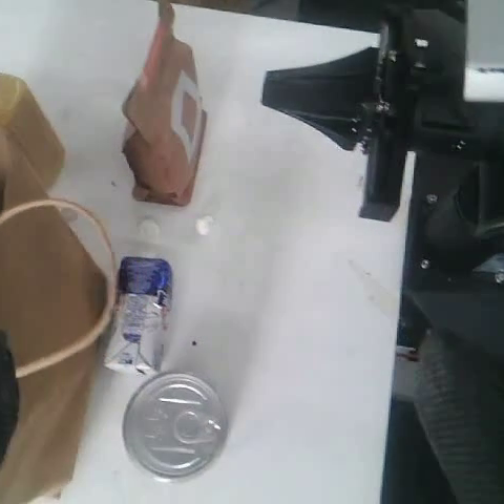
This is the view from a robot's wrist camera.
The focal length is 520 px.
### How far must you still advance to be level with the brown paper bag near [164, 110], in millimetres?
358 mm.

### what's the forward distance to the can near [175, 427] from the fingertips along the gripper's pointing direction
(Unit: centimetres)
19.2 cm.

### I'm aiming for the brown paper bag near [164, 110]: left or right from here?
Left.

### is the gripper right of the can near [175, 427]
Yes.

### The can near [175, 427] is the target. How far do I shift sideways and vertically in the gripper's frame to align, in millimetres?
26 mm left; 188 mm down.

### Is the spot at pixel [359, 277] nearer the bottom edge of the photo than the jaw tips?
No.

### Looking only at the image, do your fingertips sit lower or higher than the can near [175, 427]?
Higher.

